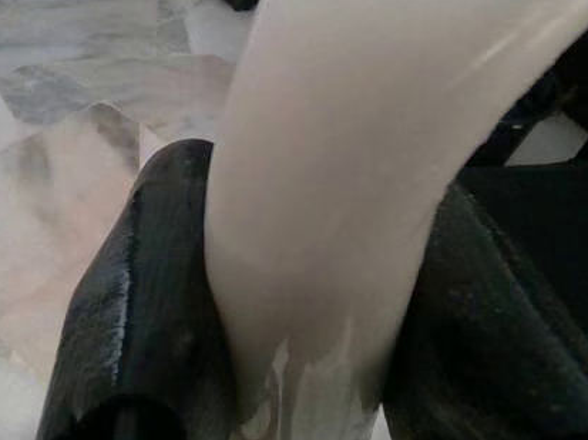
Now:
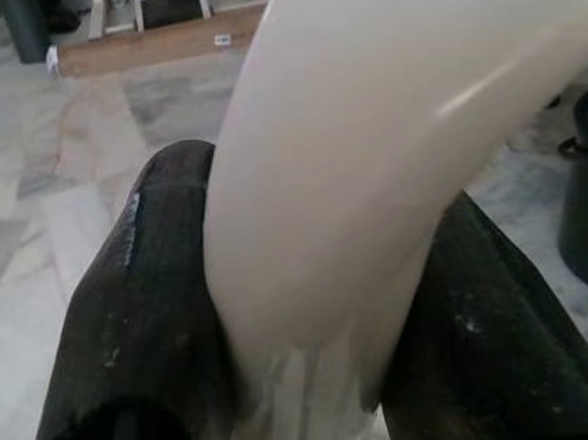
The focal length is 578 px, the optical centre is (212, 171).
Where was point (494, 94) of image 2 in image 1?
moved
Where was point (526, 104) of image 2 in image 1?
moved
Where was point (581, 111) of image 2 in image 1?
hidden
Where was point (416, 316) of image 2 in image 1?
on the gripper
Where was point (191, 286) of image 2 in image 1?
on the gripper
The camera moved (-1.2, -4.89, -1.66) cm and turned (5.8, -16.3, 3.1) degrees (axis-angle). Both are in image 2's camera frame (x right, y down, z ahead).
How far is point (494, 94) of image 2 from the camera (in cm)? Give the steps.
Match in image 1: it moved, so can't triangulate
Depth by eye ≈ 6.3 cm
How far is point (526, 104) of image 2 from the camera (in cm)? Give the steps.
Match in image 1: it moved, so can't triangulate
Depth by eye ≈ 6.5 cm
